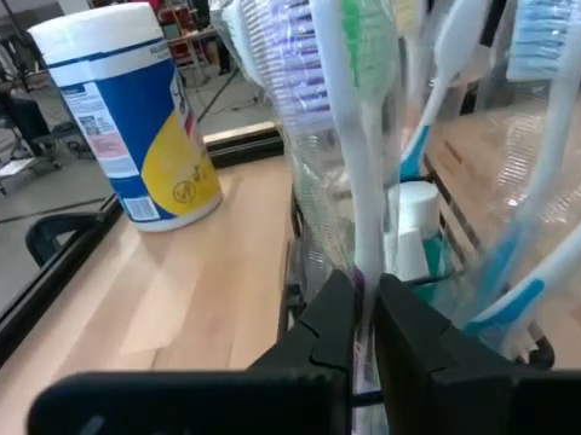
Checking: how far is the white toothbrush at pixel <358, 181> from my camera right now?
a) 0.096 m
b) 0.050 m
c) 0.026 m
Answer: a) 0.096 m
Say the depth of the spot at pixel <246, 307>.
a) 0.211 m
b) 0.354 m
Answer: b) 0.354 m
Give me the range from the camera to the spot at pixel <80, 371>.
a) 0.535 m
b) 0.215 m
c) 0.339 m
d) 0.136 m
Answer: c) 0.339 m
